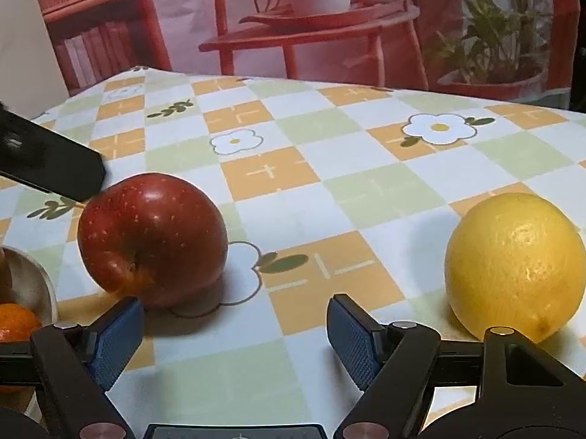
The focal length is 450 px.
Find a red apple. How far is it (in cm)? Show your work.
Location: (151, 238)
Opposite edges: (89, 274), (216, 207)
Size in the image = √((216 - 89)² + (274 - 207)²) = 144 px
Physical size ≈ 6.2 cm
Depth = focal length × physical size / size in the image = 450 × 6.2 / 144 = 19.4 cm
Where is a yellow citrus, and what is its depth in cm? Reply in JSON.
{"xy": [516, 259], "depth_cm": 12.3}
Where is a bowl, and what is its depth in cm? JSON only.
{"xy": [34, 292], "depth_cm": 19.9}
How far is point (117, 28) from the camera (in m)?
0.763
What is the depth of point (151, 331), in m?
0.194
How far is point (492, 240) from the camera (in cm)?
13.2
